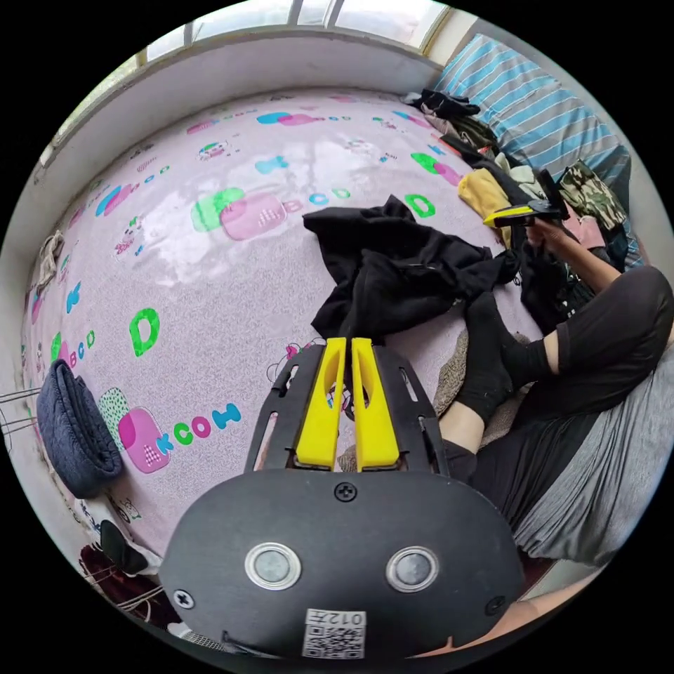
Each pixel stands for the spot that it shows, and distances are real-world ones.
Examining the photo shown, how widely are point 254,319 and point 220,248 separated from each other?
176 millimetres

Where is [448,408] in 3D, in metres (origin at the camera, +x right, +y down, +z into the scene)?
(0.205, 0.126, 0.327)

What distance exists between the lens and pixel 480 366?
33.0 cm

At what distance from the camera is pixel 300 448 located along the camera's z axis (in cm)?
6.5

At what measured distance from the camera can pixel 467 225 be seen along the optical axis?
47.0cm

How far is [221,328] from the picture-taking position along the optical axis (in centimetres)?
31.9

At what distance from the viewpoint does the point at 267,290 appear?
1.130 ft

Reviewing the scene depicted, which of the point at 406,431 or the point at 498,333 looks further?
the point at 498,333

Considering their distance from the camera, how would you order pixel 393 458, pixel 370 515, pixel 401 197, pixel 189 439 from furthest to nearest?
pixel 401 197 > pixel 189 439 > pixel 393 458 > pixel 370 515

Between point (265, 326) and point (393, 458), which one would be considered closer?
point (393, 458)

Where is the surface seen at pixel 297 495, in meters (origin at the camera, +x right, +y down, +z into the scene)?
(-0.012, 0.044, 0.046)

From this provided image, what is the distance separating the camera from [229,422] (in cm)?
29.8

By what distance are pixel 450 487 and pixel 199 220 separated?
560 millimetres

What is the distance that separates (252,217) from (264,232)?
55 millimetres

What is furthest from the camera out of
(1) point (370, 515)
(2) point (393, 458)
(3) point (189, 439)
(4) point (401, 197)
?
(4) point (401, 197)

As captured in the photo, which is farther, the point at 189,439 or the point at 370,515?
the point at 189,439

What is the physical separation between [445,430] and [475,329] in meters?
0.216

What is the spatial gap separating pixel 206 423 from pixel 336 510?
1.165ft

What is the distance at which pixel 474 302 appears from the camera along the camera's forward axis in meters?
0.355

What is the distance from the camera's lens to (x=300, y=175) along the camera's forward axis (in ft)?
1.302

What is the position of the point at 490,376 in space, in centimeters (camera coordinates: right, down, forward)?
(29.5, 6.7, 31.6)

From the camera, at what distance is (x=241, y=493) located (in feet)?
0.143

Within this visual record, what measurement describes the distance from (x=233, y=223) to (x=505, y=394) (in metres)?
0.683
